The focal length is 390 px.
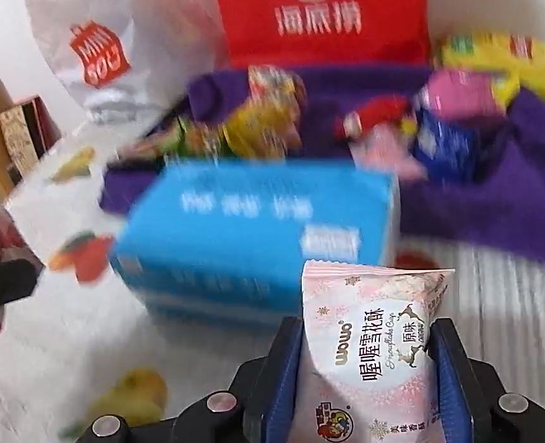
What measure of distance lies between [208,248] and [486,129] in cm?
19.9

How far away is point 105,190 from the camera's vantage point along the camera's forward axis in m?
0.332

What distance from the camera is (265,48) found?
41.9cm

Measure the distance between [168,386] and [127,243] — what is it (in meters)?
0.083

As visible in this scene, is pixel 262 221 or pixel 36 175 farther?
pixel 36 175

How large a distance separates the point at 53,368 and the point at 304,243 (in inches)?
7.99

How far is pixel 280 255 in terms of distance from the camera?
180 mm

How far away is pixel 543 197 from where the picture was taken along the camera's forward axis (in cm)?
19.4

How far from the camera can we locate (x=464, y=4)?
0.399 metres

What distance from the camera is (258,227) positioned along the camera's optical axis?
19.5cm

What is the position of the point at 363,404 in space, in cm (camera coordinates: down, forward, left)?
(4.9, 9.4, -2.2)

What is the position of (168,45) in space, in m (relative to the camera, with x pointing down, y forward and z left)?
(-0.207, 0.429, 0.134)

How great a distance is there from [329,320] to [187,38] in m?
0.431

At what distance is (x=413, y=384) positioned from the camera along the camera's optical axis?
92 millimetres

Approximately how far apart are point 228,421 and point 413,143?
0.254 metres

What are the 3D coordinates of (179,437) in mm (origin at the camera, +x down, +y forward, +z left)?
(41, 67, 20)

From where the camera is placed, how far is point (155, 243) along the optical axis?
0.208 meters

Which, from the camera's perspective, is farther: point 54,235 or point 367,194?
point 54,235

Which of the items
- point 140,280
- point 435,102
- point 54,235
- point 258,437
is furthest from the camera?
point 54,235

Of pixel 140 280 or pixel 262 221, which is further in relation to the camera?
pixel 140 280

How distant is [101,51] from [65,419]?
419mm

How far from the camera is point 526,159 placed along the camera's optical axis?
22.9cm

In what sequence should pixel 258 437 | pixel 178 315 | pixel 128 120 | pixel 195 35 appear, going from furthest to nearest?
1. pixel 128 120
2. pixel 195 35
3. pixel 178 315
4. pixel 258 437
